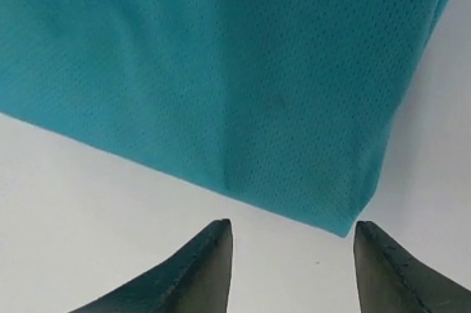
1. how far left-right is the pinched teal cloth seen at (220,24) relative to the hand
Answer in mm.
Roughly 18 millimetres to the left for the pinched teal cloth seen at (220,24).
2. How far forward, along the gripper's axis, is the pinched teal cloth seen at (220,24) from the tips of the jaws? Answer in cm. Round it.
Estimated 3 centimetres.
